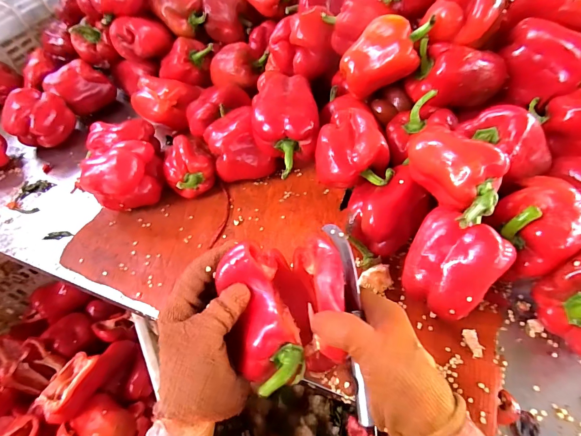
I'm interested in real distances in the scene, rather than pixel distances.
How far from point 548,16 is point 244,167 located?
414mm

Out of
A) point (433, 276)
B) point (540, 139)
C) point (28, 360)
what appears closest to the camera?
point (433, 276)

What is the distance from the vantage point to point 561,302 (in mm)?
297

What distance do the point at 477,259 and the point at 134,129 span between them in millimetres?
476

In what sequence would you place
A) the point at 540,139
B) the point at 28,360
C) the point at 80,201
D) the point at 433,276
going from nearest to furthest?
1. the point at 433,276
2. the point at 540,139
3. the point at 80,201
4. the point at 28,360

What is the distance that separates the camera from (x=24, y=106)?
512 mm

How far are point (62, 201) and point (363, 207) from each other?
454 millimetres

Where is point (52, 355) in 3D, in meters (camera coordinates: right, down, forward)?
(-0.444, 0.256, 0.603)

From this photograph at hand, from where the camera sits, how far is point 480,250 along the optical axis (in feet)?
0.93

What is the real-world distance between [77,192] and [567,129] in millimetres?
680

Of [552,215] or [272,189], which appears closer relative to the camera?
[552,215]

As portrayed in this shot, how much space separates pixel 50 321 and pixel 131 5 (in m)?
0.59

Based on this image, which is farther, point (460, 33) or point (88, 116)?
point (88, 116)

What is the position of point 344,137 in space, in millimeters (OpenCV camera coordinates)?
(62, -92, 368)

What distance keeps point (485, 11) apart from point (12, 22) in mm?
837

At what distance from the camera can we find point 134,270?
0.41 m

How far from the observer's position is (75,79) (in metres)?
0.56

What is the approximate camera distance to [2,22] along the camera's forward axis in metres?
0.63

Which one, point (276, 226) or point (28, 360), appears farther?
point (28, 360)

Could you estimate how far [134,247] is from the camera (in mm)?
430

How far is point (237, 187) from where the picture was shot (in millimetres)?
484

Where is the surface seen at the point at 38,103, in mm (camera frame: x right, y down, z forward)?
(-404, -183, 519)

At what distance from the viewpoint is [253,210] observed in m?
0.46
